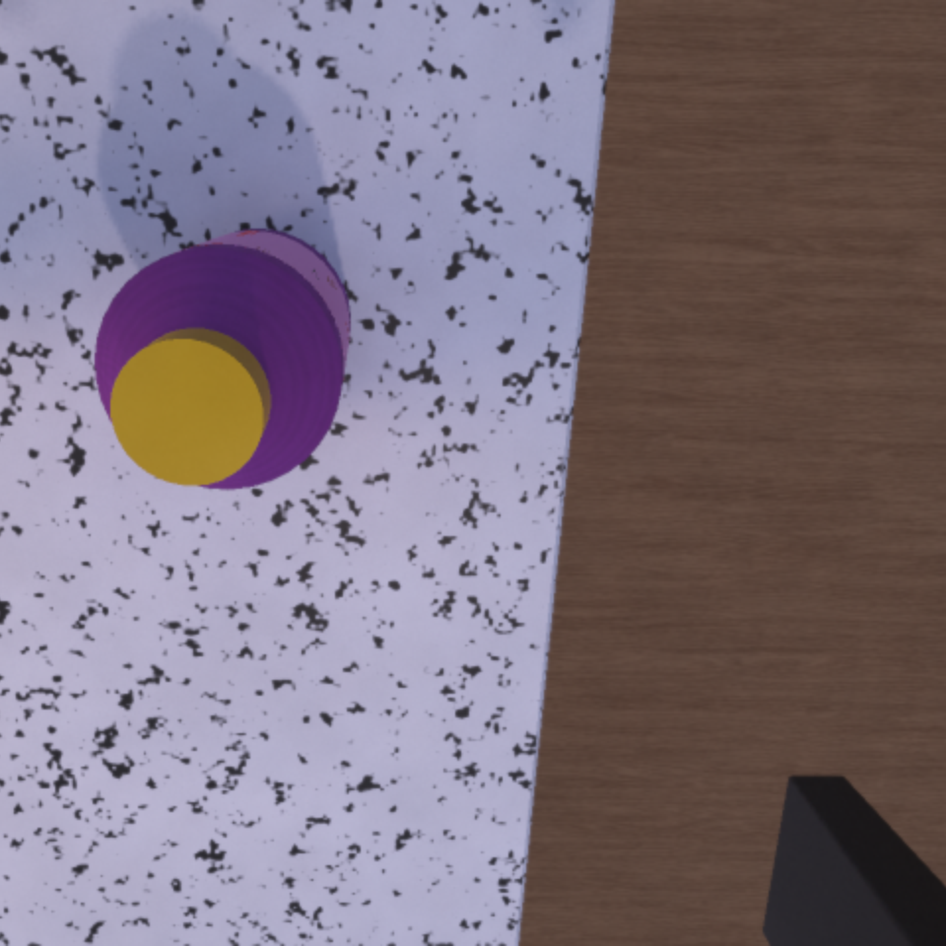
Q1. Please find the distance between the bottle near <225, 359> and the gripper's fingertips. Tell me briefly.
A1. The bottle near <225, 359> is located 10.0 centimeters from the end effector's fingertips.

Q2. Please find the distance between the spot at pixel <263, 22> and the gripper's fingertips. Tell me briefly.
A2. The spot at pixel <263, 22> is located 24.3 centimeters from the end effector's fingertips.

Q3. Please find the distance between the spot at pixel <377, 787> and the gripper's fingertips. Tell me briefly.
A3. The spot at pixel <377, 787> is located 26.3 centimeters from the end effector's fingertips.

